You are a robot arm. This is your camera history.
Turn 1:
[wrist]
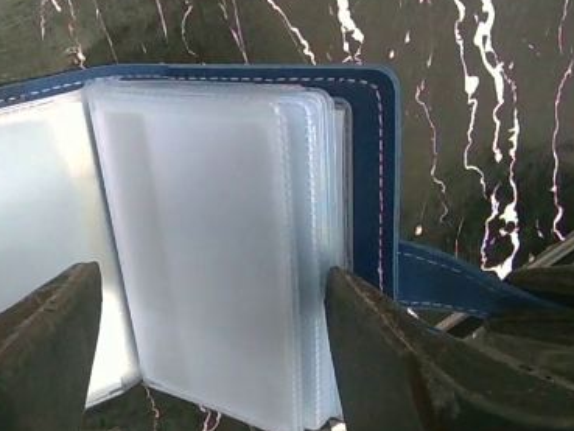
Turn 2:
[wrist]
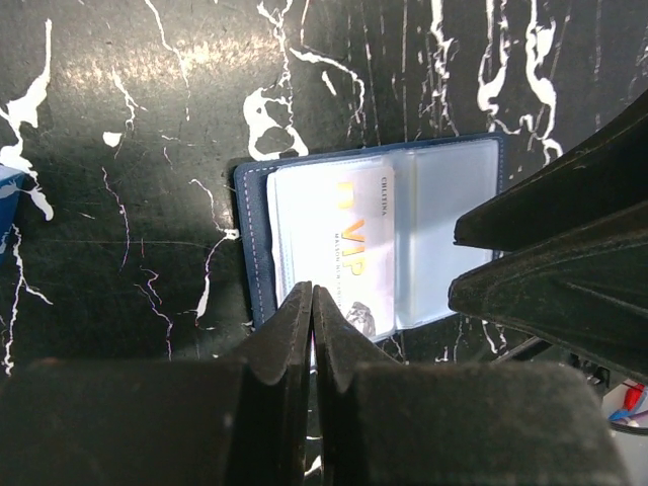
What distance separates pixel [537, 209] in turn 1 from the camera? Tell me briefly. Close to 29.2 cm.
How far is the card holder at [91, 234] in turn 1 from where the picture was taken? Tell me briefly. Maybe 16.6 cm.
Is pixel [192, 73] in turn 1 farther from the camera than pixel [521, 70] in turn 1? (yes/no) No
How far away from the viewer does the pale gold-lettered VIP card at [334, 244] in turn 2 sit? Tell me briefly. 18.1 cm or so.
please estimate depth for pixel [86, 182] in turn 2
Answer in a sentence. I'd say 14.1 cm.
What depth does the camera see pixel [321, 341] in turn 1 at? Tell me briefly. Roughly 15.5 cm.
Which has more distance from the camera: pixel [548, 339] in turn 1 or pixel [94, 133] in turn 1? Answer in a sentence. Pixel [94, 133] in turn 1, it's more distant.
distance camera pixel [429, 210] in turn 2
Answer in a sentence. I'd say 20.1 cm.
